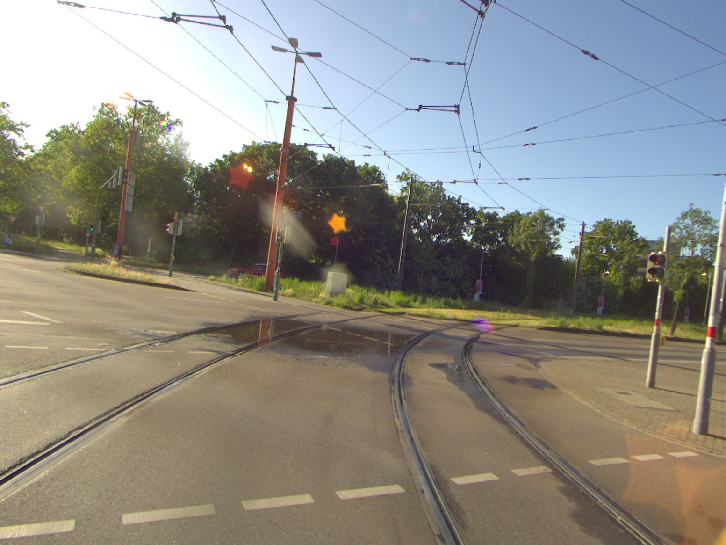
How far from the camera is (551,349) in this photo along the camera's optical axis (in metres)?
15.4

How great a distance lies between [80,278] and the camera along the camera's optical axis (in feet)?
60.7

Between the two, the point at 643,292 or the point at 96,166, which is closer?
the point at 96,166

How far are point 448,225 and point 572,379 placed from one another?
1833 inches

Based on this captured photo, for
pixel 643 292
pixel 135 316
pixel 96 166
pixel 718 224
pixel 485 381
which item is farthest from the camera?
pixel 643 292

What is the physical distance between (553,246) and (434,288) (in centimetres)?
1653

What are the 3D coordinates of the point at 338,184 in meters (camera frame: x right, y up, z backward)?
(-2.45, 8.64, -47.39)

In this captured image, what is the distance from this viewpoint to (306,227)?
4606 cm

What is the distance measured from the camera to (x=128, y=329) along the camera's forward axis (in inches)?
368

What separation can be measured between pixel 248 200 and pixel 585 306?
159ft

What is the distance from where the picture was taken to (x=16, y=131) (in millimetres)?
49696

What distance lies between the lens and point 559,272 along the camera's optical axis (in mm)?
62478

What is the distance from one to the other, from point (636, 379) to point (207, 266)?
41826mm

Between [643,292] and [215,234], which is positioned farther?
[643,292]

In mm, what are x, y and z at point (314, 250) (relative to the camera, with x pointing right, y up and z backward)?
(-4937, 2128, -48491)

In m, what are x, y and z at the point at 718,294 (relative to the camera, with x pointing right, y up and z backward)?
(59.53, -3.42, -73.70)

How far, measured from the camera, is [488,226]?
5808cm

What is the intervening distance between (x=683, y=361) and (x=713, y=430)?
12.0 m

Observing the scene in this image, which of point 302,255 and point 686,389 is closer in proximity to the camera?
point 686,389

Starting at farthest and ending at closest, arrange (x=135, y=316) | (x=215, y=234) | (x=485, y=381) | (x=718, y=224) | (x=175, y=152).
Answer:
(x=175, y=152)
(x=215, y=234)
(x=718, y=224)
(x=135, y=316)
(x=485, y=381)

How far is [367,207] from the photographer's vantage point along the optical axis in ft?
150

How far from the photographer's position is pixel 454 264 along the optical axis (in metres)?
57.3

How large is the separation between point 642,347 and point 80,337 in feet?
70.1
